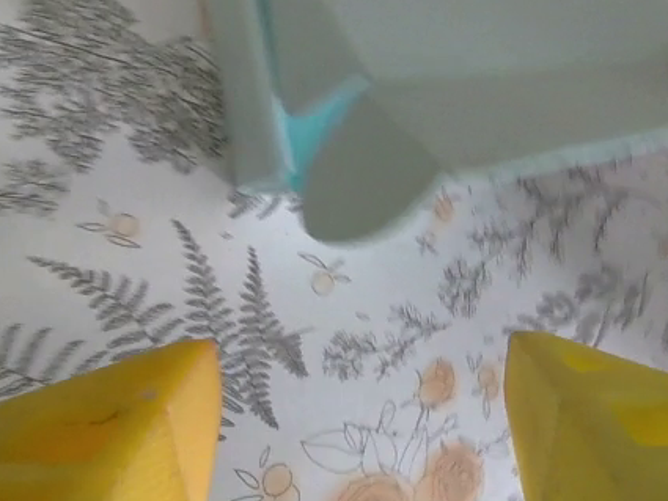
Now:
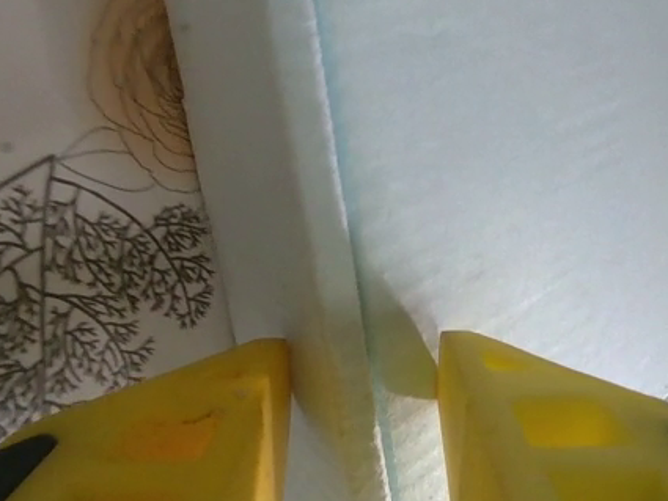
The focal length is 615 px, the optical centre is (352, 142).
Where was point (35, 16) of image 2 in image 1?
out of view
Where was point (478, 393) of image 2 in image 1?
on the gripper
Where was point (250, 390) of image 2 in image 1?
on the gripper
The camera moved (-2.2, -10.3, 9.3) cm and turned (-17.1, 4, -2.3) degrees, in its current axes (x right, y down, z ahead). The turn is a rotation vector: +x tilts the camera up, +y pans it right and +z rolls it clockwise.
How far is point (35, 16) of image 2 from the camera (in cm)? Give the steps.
Same point in image 1: out of view, so can't triangulate
Depth ~ 9.3 cm
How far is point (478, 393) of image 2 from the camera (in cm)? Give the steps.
Same point in image 1: it moves with the camera, so can't triangulate
Depth ~ 7.2 cm
